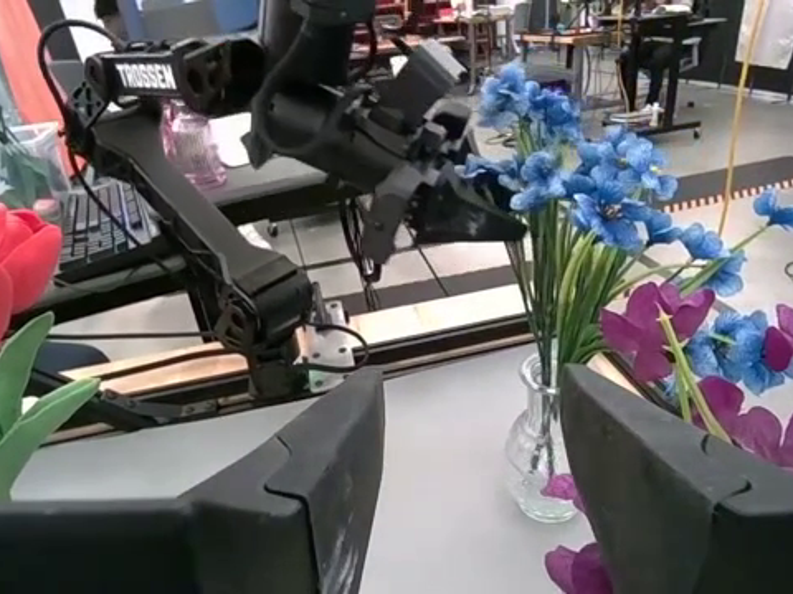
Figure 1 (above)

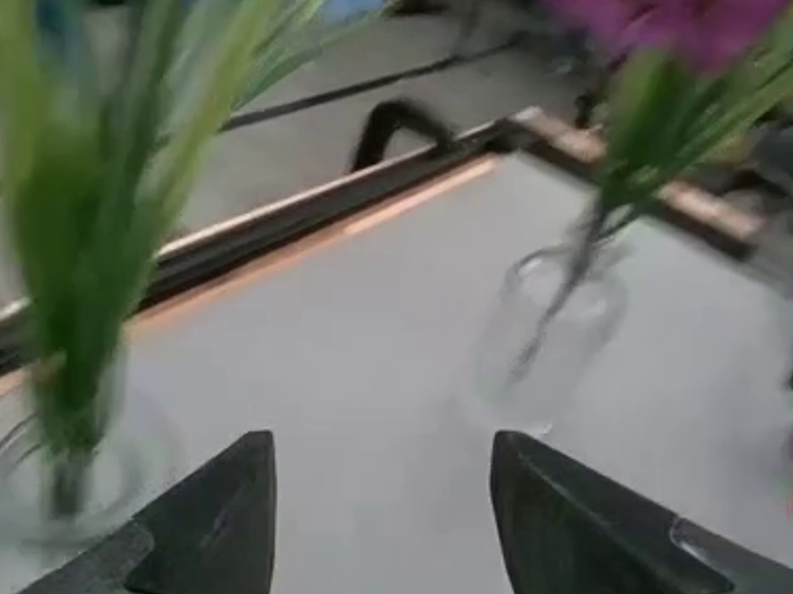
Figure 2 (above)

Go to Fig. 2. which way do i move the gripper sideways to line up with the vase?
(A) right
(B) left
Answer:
(A) right
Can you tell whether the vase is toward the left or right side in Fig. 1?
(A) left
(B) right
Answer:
(B) right
